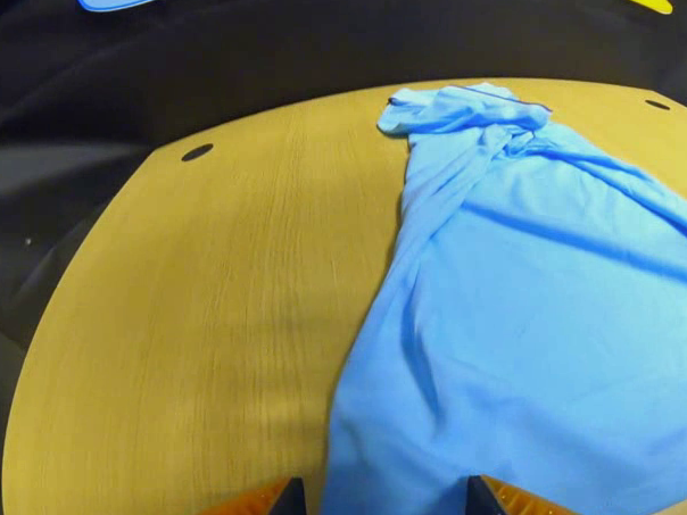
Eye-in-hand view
[INFO] the surface at x=413, y=173 camera distance: 30 cm.
[INFO] z offset the surface at x=662, y=180 from the surface at x=553, y=430: 13 cm.
[INFO] nearer to lens (the surface at x=182, y=90 / the surface at x=490, y=212): The surface at x=490, y=212.
[INFO] the surface at x=246, y=287 z-depth: 25 cm.
[INFO] the surface at x=552, y=495 depth estimate: 10 cm.
